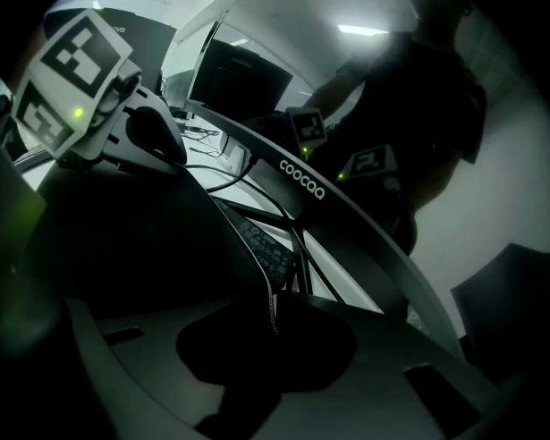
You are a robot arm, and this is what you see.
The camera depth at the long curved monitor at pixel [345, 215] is 84 millimeters.
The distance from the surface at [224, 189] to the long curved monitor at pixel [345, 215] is 213 millimeters.
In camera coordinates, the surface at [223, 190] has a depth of 231 millimeters.
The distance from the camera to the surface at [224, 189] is 236 millimeters.
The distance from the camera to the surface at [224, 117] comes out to 139 millimeters.
